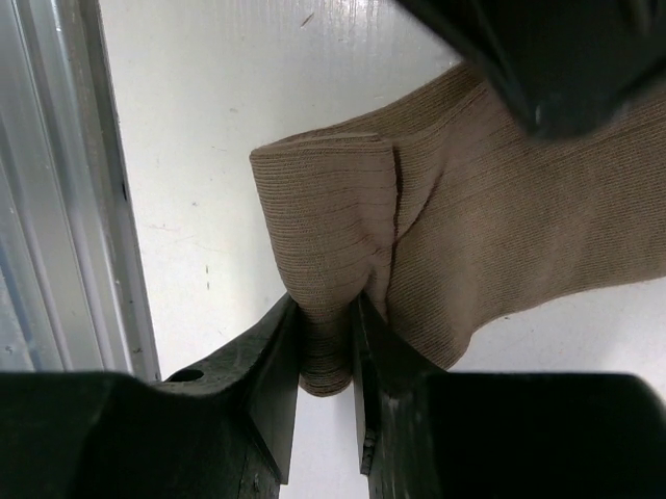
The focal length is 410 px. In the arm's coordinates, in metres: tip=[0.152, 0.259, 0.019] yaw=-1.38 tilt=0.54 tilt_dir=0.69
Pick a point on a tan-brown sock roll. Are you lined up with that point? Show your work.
Tan-brown sock roll: pixel (421, 203)
Where the gripper would land: (326, 298)
Offset right in the picture ≈ 0.031 m
Offset up in the picture ≈ 0.038 m
Picture right, in the arm's axes = (cos(yaw), sin(yaw)) = (cos(-1.38), sin(-1.38)) = (0.190, -0.982)
Picture up, in the arm's axes = (-sin(yaw), cos(yaw)) = (0.982, 0.190)
Move = offset right × picture right + offset up × picture up = 0.031 × (0.190, -0.982) + 0.038 × (0.982, 0.190) = (0.043, -0.023) m
New position = tip + move = (0.152, 0.259) + (0.043, -0.023) = (0.195, 0.236) m
Length of the move = √(0.043² + (-0.023)²) = 0.049 m
Lined up (within 0.02 m)? 0.049 ≥ 0.02, so no
